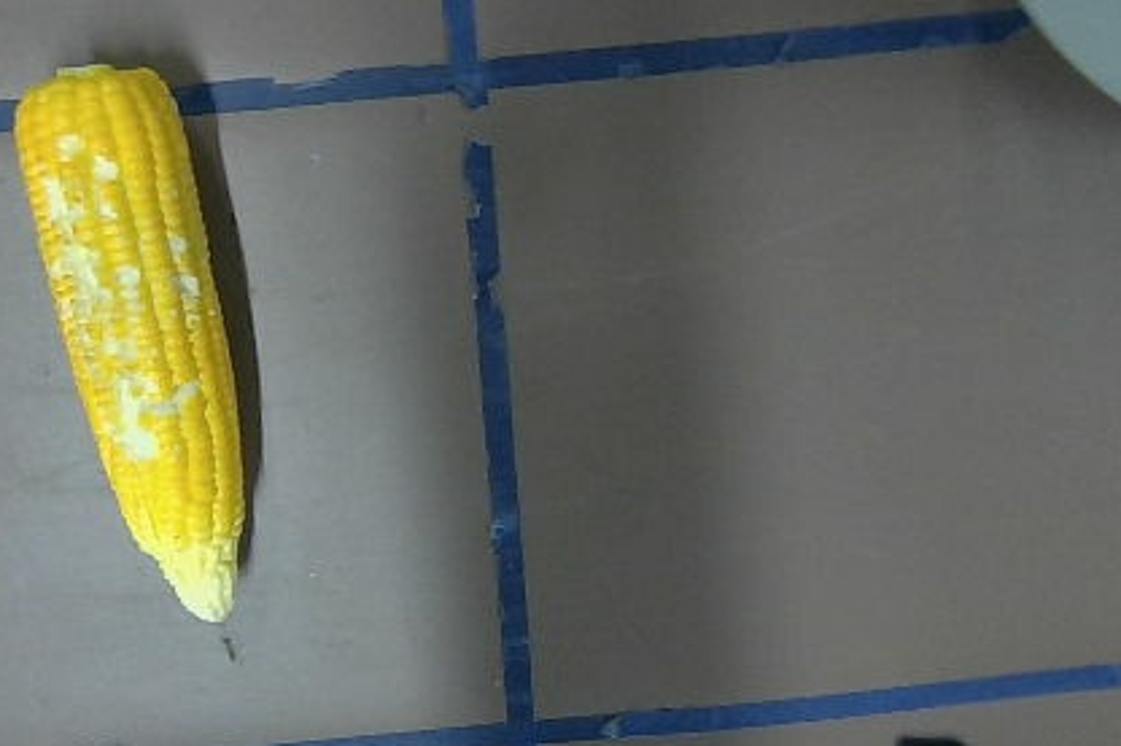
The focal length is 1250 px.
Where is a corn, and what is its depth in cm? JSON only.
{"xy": [106, 165], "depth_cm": 36.3}
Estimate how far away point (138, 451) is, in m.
0.387
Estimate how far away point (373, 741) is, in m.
0.460
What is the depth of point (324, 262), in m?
0.420
